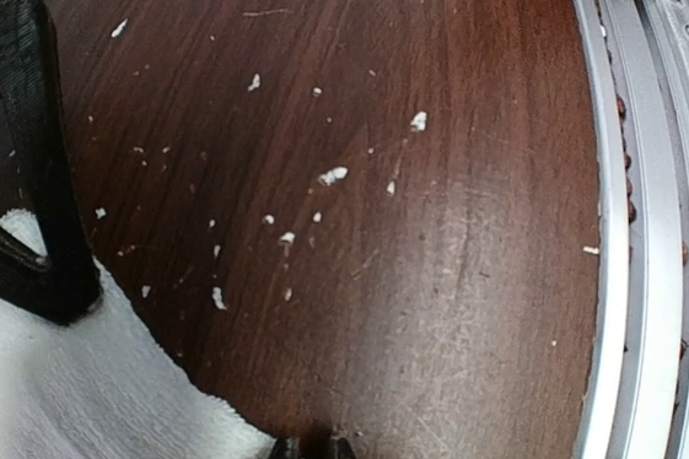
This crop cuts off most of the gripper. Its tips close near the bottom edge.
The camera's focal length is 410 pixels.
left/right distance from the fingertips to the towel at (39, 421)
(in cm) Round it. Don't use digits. left: seven centimetres
